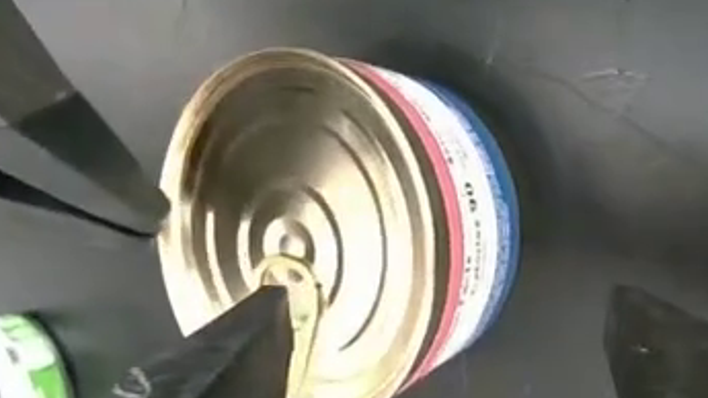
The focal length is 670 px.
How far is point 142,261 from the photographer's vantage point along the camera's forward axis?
0.269 metres

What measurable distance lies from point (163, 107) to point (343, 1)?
3.64 inches

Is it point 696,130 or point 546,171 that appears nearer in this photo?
point 696,130

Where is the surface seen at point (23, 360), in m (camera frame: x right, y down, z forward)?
(-0.145, 0.071, 0.302)

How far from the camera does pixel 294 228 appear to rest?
148 millimetres

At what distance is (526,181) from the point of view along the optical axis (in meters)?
0.162

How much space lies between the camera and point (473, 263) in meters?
0.142

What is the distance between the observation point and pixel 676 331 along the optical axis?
83 millimetres

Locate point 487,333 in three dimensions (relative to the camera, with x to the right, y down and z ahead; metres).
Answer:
(0.035, 0.035, 0.172)

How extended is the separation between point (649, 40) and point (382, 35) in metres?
0.073

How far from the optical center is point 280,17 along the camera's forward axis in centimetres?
21.1

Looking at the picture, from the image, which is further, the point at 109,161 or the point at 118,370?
the point at 118,370

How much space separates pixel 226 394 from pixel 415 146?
7.2 cm

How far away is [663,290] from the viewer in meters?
0.143

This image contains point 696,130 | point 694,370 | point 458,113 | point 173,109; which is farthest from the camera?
point 173,109

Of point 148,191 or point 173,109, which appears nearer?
point 148,191

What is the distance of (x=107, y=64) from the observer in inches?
10.77

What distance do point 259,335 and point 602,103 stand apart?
10.1 centimetres

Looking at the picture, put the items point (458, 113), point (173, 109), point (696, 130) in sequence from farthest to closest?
1. point (173, 109)
2. point (458, 113)
3. point (696, 130)

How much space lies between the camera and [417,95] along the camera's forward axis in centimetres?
14.9

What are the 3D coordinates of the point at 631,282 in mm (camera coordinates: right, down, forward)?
(63, 19, 147)
